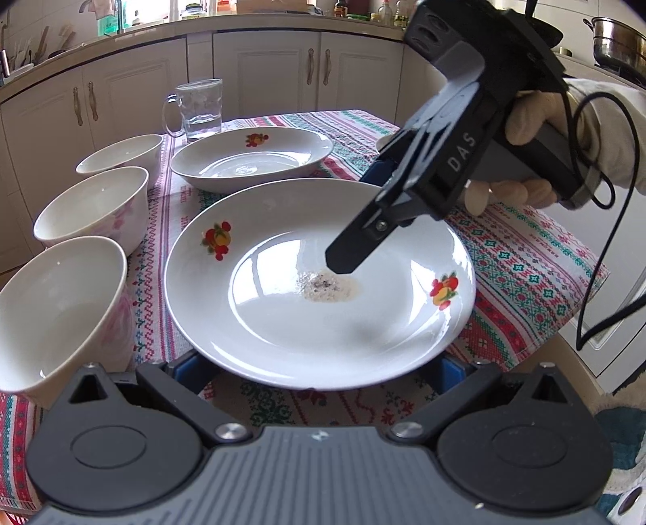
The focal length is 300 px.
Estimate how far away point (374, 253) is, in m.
0.198
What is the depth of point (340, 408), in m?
0.132
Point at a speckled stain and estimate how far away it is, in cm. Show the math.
Position in the image: (327, 286)
Edge pixels: (298, 286), (359, 286)
Apparent span = 359 - 298 = 61 px
Real span ≈ 3.6 cm
Depth = focal length * real span / apparent span = 300 * 3.6 / 61 = 17.7 cm
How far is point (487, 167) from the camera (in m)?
0.161
